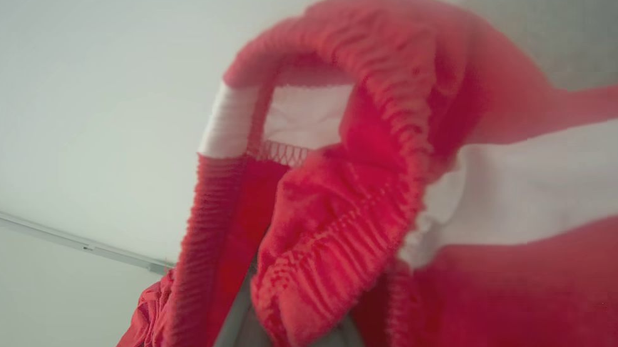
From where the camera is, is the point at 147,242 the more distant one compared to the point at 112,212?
yes
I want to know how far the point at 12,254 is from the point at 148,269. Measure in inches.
18.8
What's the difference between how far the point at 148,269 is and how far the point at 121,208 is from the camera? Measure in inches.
14.8
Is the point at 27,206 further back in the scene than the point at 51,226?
no
